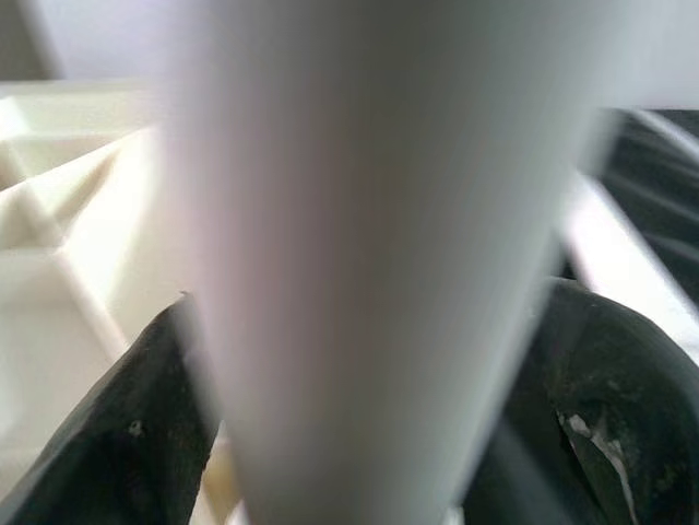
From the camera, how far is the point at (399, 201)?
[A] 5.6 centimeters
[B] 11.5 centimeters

A

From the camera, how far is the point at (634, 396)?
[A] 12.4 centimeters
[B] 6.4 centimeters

B

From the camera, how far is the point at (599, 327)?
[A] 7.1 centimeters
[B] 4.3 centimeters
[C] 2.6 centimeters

A

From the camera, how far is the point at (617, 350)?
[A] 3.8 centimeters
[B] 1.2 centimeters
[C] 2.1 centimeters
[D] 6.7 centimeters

D

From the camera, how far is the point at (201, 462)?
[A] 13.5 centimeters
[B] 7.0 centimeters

B

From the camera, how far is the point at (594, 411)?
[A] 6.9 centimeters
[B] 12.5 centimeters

A

